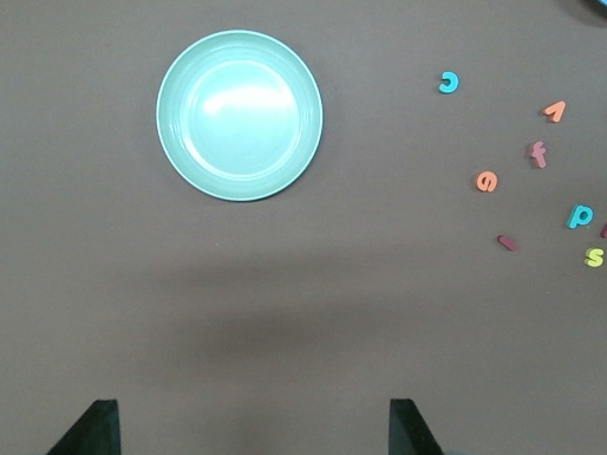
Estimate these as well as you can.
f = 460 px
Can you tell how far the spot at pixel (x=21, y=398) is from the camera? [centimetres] 60.8 centimetres
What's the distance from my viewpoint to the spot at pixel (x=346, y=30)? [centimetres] 55.8 centimetres
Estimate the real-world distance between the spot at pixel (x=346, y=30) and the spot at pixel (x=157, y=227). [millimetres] 339 millimetres
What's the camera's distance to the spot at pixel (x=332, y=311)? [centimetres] 61.4 centimetres
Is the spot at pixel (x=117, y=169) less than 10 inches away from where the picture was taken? no
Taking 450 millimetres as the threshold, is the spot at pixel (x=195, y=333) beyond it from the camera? yes
